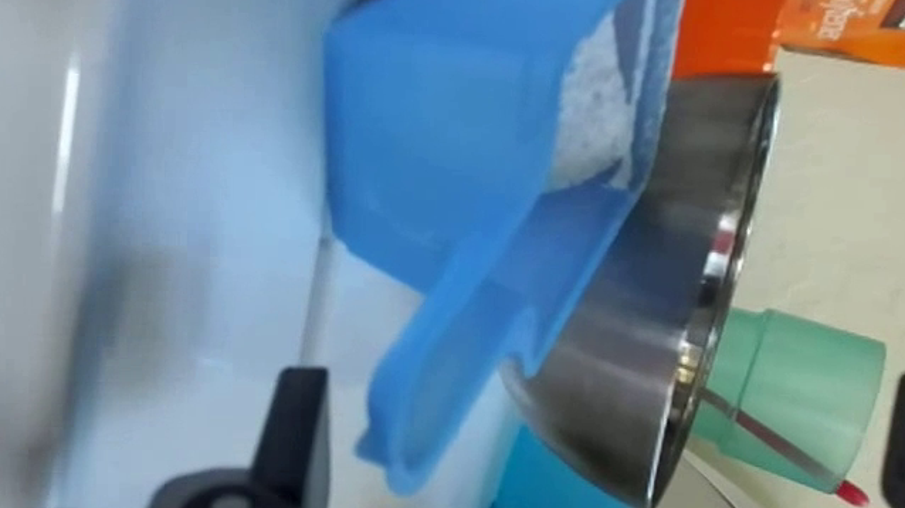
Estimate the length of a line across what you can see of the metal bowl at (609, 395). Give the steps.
Actual size: about 10.3 cm
Edges: (571, 465), (720, 77)
Apparent size = sqrt((720 - 571)^2 + (465 - 77)^2) = 416 px
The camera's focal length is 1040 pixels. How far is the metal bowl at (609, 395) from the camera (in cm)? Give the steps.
Depth = focal length * actual size / apparent size = 1040 * 10.3 / 416 = 25.8 cm
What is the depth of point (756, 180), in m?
0.316
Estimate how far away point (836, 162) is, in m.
0.753
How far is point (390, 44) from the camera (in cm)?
16.1
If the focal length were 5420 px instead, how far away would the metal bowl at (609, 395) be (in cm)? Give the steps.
Depth = focal length * actual size / apparent size = 5420 * 10.3 / 416 = 134.2 cm
